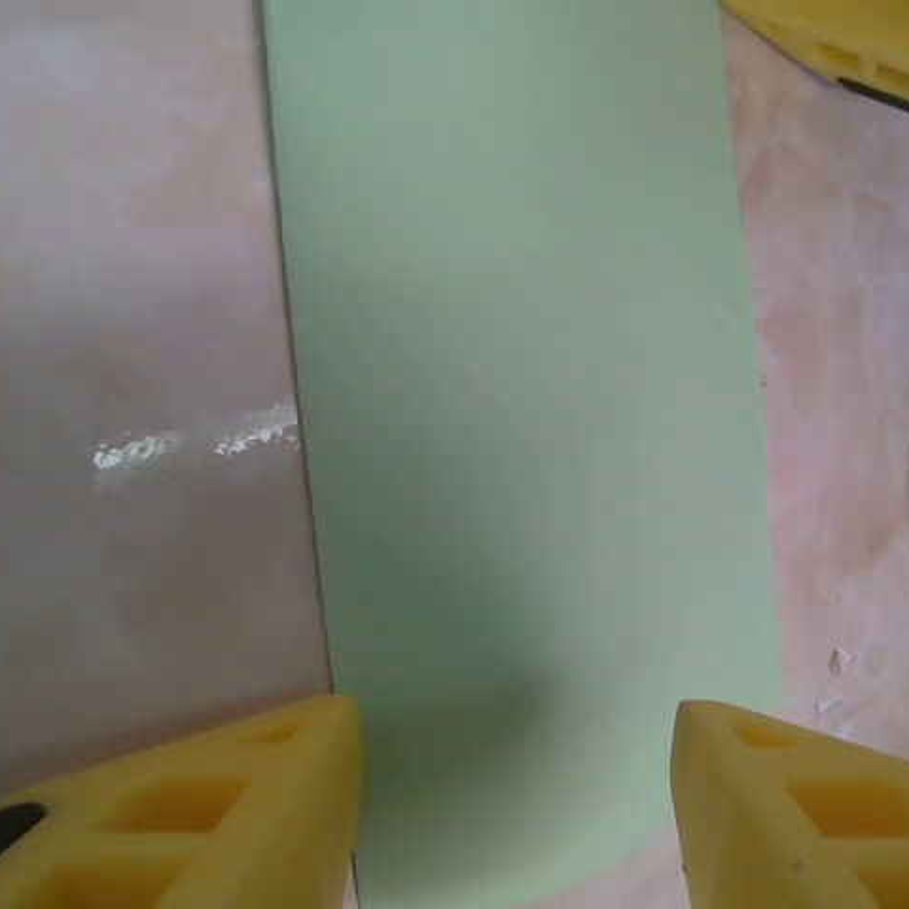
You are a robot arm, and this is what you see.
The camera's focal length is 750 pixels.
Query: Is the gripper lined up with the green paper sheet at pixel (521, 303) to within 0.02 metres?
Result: no
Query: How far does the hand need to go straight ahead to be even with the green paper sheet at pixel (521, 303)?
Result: 46 millimetres
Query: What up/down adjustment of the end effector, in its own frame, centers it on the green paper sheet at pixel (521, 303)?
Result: 43 millimetres up
